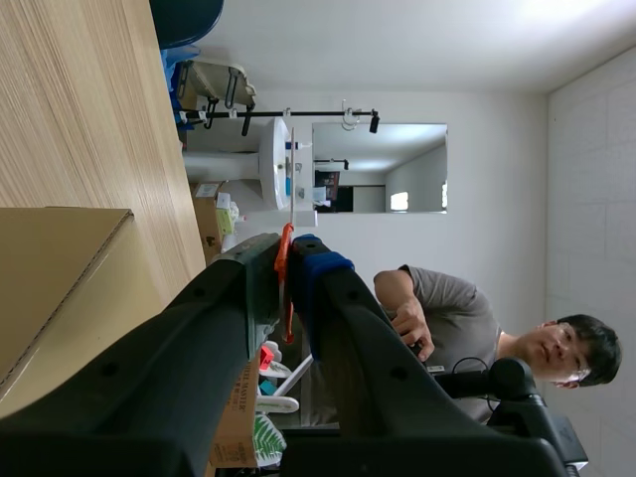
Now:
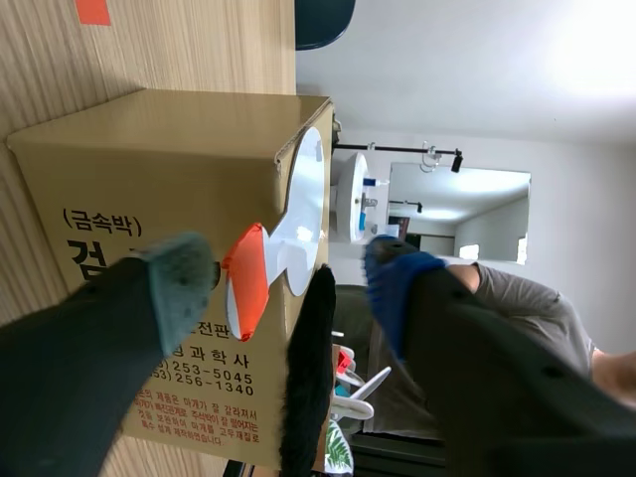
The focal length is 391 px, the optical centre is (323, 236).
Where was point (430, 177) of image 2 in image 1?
[353, 133]
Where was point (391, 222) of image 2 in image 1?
[318, 183]
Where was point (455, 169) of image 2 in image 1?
[373, 130]
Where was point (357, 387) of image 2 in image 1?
[282, 379]
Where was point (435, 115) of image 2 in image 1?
[351, 72]
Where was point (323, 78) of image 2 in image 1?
[229, 38]
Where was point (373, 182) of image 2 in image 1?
[295, 145]
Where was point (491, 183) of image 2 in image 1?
[411, 136]
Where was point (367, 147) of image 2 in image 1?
[282, 113]
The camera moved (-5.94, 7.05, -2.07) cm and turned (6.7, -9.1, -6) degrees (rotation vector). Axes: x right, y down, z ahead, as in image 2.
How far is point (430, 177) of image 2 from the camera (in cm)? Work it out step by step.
In image 1: (353, 133)
Lens distortion: small
Without the rotation = (353, 133) rotated by (-6.7, 9.1, 6) degrees = (424, 186)
Shift in y = 186 − 177 = 9 px, too small to triangulate
Depth by eye ≈ 270.9 cm
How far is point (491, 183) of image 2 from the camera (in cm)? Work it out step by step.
In image 1: (411, 136)
Lens distortion: small
Without the rotation = (411, 136) rotated by (-6.7, 9.1, 6) degrees = (485, 193)
Shift in y = 193 − 183 = 10 px
Pixels from centre = 193 − 236 = -43 px
Depth = (focal length × move down − pixels from centre × move ahead) ÷ shift = (391 × 7.05 − (-43) × (-2.07)) ÷ 10 = (2756.55 − 89.01) ÷ 10 = 2667.54 ÷ 10 = 266.8 cm
